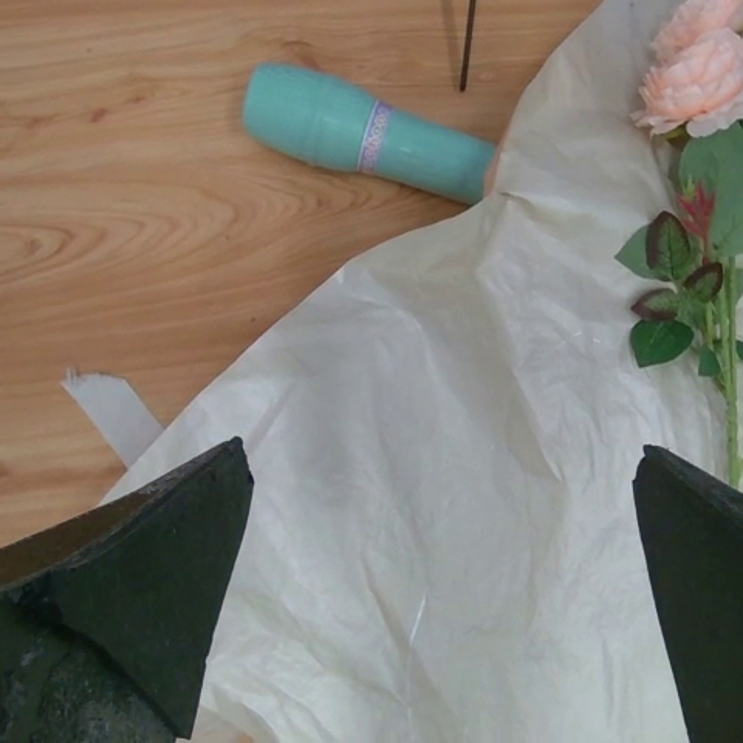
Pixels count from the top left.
> Which direction, left or right, do you sweep the teal tube to get it closer to the gripper, as the camera sees it?
right
> Relative to the teal tube, which way, right or left in the camera view, is the gripper's sideways misalignment?
right
